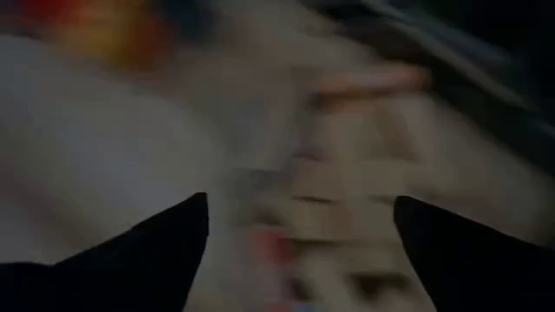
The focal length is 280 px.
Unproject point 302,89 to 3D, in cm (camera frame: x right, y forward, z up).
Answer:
(1.6, 20.3, 4.8)

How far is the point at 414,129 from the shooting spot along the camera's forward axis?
0.219 meters

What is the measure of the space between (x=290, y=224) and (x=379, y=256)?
0.228 ft

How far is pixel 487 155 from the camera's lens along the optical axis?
0.240 m

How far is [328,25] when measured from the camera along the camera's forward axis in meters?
0.225

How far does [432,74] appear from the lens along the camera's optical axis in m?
0.208

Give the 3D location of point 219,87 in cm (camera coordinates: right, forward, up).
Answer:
(-4.9, 22.9, 5.7)

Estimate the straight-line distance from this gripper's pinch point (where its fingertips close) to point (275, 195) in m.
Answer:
0.097

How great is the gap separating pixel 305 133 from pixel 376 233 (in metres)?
0.091

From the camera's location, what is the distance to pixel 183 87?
8.94 inches

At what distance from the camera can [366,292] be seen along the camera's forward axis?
0.202 metres

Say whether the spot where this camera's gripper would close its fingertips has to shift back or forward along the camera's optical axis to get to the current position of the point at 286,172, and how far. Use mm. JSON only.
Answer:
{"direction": "forward", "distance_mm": 99}

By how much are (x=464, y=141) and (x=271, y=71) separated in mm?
173

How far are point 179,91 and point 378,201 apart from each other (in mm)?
177

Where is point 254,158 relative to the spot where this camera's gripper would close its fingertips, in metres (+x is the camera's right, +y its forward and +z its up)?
(-0.029, 0.100, 0.017)

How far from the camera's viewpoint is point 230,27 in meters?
0.233

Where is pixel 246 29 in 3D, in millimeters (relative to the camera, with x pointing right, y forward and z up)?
(-27, 234, 106)

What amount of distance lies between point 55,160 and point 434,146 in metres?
0.299

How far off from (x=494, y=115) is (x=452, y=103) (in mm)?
32

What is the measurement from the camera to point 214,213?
0.717 ft

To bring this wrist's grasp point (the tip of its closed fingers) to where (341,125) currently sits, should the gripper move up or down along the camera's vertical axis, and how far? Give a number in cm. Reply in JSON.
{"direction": "up", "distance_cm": 4.2}

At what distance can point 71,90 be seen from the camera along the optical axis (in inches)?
8.69
